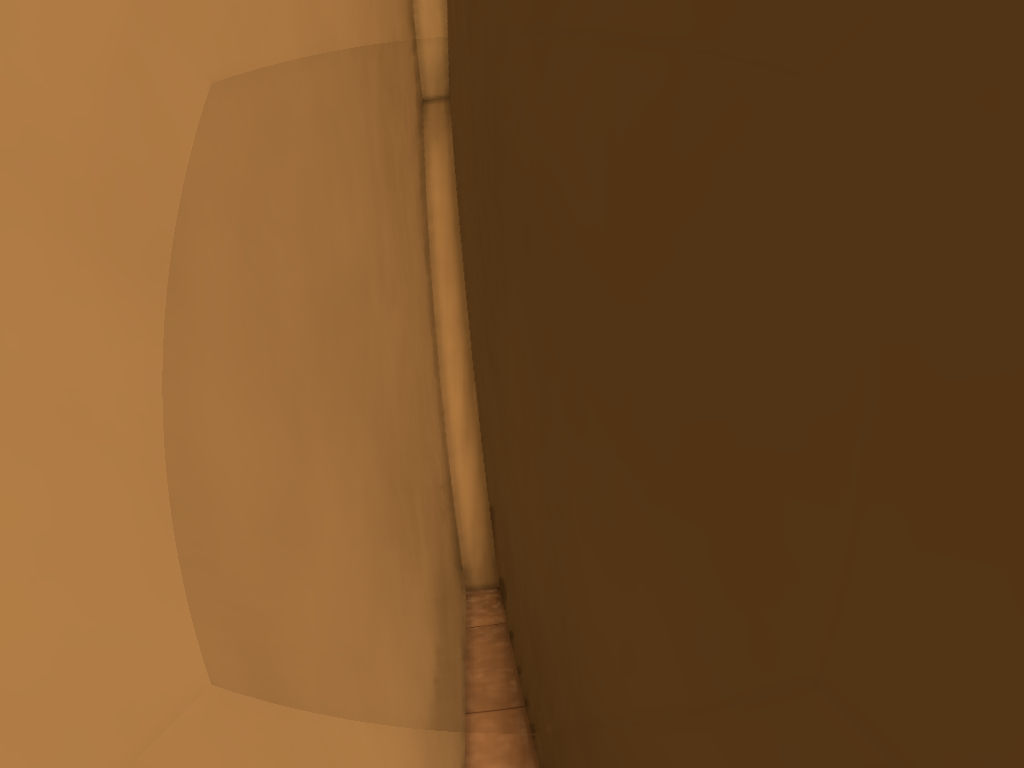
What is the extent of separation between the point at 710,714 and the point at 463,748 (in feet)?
3.145

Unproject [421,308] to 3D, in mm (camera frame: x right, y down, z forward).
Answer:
(-267, -223, 1283)

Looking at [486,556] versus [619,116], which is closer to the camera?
[619,116]

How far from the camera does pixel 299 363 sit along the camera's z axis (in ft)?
0.872

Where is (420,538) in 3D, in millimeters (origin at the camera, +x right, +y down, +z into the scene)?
(-156, 263, 717)

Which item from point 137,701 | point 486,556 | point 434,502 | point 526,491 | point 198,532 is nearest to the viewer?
point 137,701

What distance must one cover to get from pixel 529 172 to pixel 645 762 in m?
0.265

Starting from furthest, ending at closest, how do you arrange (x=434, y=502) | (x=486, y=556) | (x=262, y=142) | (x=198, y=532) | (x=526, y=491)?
(x=486, y=556) > (x=434, y=502) > (x=526, y=491) > (x=262, y=142) > (x=198, y=532)

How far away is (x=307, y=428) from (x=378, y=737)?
0.254 meters

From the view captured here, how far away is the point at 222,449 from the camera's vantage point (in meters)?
0.159

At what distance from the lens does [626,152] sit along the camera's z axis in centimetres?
9.5

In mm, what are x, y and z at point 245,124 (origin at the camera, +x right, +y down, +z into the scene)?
(-142, -138, 179)

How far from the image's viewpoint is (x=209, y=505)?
14.2 cm

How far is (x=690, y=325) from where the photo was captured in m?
0.079

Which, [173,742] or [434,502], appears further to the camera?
[434,502]

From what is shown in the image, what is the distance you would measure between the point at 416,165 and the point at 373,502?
4.536 feet

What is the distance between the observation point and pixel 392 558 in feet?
1.543

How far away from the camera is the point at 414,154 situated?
4.511 feet

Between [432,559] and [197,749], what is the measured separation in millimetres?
786

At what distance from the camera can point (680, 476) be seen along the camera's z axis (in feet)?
0.293

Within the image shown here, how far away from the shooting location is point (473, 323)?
1.328 metres

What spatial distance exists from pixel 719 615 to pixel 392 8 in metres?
1.204

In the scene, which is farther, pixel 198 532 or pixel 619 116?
pixel 198 532
